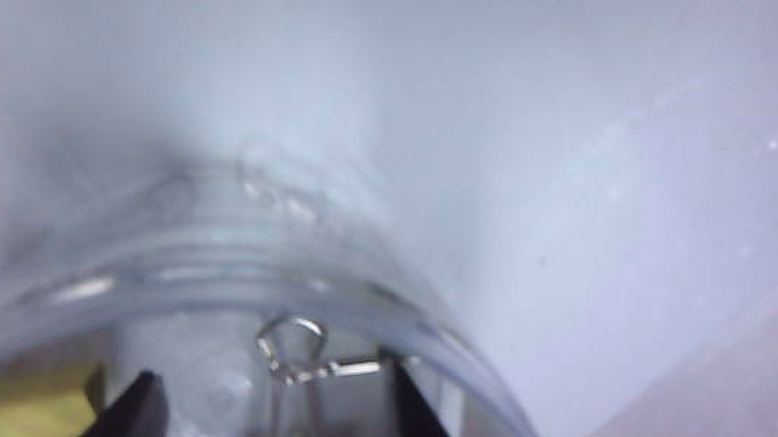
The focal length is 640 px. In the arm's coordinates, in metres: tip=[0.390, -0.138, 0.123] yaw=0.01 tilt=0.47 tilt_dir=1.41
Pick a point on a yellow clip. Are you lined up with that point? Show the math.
Yellow clip: pixel (16, 403)
Where the gripper would land: (276, 308)
Error right in the image: about -0.044 m
Error up in the image: about -0.011 m
Image right, in the arm's axes = (cos(yaw), sin(yaw)) = (cos(0.01), sin(0.01)) = (1.000, 0.010)
Image up, in the arm's axes = (-sin(yaw), cos(yaw)) = (-0.010, 1.000)
Move = error right * image right + error up * image up = -0.044 * (1.000, 0.010) + (-0.011) * (-0.010, 1.000) = (-0.044, -0.011) m
New position = tip + move = (0.390, -0.138) + (-0.044, -0.011) = (0.346, -0.149) m
Distance to move = sqrt((-0.044)^2 + (-0.011)^2) = 0.045 m
Lined up (within 0.02 m)? 0.045 >= 0.02, so no
